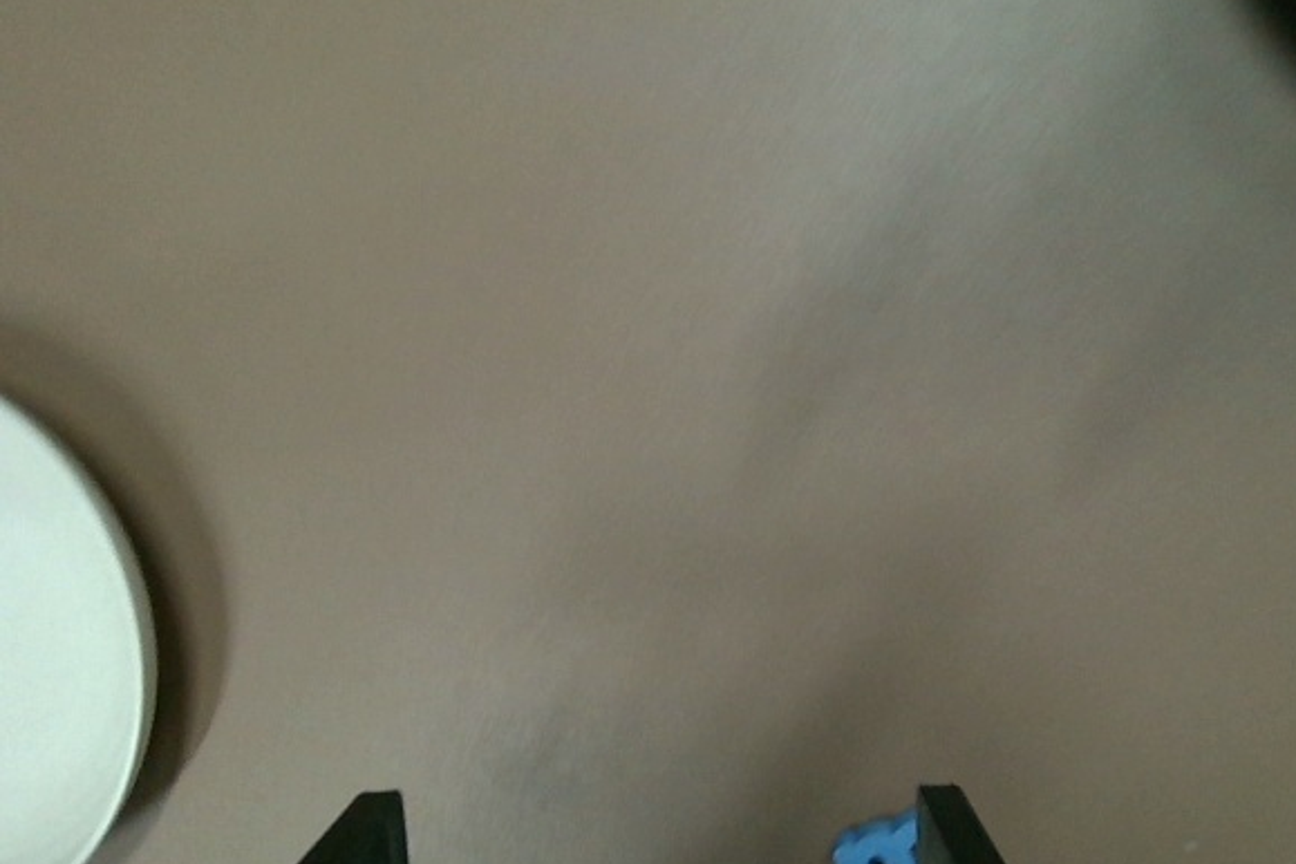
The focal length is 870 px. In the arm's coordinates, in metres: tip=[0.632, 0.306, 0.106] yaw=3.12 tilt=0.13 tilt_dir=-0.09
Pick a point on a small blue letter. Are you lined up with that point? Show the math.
Small blue letter: pixel (876, 862)
Spot straight below the gripper: (729, 636)
Error right in the image ≈ 0.047 m
Error up in the image ≈ -0.072 m
Image right, in the arm's axes = (cos(yaw), sin(yaw)) = (cos(3.12), sin(3.12)) = (-1.000, 0.022)
Image up, in the arm's axes = (-sin(yaw), cos(yaw)) = (-0.022, -1.000)
Move = error right · image right + error up · image up = 0.047 · (-1.000, 0.022) + (-0.072) · (-0.022, -1.000) = (-0.045, 0.073) m
New position = tip + move = (0.632, 0.306) + (-0.045, 0.073) = (0.587, 0.379) m
Length of the move = √((-0.045)² + 0.073²) = 0.086 m
Lined up (within 0.02 m)? 0.086 ≥ 0.02, so no
